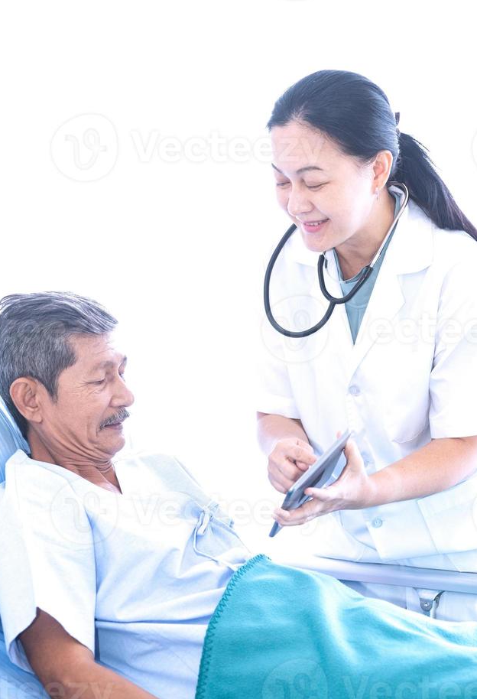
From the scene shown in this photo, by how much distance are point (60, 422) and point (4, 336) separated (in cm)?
20

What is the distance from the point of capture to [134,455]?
1.72 meters

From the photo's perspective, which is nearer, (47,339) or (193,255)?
(47,339)

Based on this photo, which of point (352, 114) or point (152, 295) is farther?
point (152, 295)

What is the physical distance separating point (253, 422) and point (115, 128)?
3.04 ft

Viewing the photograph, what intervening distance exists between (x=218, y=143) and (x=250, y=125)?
10 centimetres

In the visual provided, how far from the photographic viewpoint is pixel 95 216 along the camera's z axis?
2347 mm

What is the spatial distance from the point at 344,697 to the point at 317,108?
0.98 m

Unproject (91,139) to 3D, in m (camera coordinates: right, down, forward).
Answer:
(-0.41, -0.58, 2.25)

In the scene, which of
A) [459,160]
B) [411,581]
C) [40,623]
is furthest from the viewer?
[459,160]

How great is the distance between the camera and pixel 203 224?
2.31 meters

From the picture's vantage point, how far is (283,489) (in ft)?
4.98

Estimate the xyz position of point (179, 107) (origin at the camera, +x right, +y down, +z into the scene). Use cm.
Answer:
(-16, -67, 225)

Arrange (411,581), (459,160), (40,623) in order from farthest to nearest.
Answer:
(459,160)
(411,581)
(40,623)

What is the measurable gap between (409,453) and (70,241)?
1217mm

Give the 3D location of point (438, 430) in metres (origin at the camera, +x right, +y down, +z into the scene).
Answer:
(0.38, 0.15, 1.57)

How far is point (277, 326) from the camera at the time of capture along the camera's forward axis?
65.1 inches

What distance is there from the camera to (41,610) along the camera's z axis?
1.32m

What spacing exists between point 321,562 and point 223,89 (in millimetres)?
1287

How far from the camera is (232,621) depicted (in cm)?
136

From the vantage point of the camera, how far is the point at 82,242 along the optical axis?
7.77 ft

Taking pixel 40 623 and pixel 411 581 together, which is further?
pixel 411 581

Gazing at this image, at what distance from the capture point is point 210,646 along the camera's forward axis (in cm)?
133
